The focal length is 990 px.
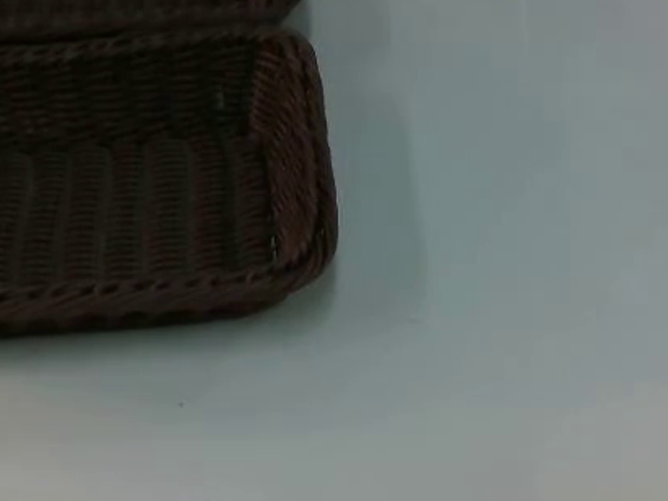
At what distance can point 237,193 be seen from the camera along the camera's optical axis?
1.798 feet

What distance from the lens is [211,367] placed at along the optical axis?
19.08 inches

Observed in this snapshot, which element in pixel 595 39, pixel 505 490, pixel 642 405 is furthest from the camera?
pixel 595 39

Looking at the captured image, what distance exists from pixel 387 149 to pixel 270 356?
0.163m

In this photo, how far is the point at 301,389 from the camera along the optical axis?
1.554ft

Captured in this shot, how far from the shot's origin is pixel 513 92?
0.620 m

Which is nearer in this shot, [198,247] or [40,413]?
[40,413]

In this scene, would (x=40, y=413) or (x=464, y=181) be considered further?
(x=464, y=181)

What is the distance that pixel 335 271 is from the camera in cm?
52.5

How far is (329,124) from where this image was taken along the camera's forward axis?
60.7 centimetres

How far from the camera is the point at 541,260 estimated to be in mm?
525

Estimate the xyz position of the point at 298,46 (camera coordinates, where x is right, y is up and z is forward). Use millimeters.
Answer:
(-20, 111, 549)

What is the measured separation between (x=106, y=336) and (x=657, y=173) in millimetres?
312

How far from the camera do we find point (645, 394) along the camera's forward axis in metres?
0.466

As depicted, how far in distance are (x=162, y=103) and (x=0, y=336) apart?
0.168m

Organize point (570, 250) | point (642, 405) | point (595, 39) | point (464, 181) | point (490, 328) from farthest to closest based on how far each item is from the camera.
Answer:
point (595, 39) > point (464, 181) > point (570, 250) > point (490, 328) > point (642, 405)

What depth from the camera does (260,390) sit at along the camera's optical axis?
474 millimetres

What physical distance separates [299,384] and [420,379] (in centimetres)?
5.8

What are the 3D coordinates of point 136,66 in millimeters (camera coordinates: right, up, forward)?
(-111, 104, 561)

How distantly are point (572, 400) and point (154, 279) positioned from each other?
20.0 cm

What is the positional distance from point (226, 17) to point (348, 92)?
0.096 metres

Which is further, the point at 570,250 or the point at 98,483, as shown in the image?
the point at 570,250

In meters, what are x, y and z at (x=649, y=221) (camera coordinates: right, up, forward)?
(0.166, 0.015, 0.541)
